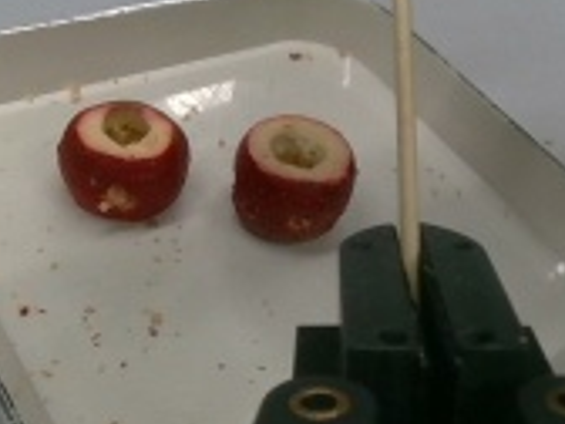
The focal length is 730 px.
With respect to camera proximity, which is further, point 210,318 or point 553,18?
point 553,18

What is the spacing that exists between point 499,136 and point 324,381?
0.503 feet

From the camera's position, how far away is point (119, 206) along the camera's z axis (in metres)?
0.168

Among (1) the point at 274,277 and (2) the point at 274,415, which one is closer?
(2) the point at 274,415

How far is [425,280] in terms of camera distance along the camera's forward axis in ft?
0.290

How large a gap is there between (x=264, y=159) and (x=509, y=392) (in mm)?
107

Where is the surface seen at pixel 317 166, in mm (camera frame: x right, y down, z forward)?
(9, -10, 172)

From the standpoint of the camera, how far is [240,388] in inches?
5.92

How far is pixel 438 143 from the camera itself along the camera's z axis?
0.722 feet

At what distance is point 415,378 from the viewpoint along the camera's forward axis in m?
0.074

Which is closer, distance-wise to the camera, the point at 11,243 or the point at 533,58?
the point at 11,243

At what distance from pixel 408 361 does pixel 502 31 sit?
0.770 feet

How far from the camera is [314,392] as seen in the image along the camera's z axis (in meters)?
0.070

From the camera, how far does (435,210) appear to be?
0.198 m

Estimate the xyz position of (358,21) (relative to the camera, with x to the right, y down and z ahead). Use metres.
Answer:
(0.025, -0.061, 0.237)

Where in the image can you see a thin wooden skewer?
(401, 42)

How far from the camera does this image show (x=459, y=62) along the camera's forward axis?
259 mm

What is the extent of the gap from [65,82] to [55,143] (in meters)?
0.022
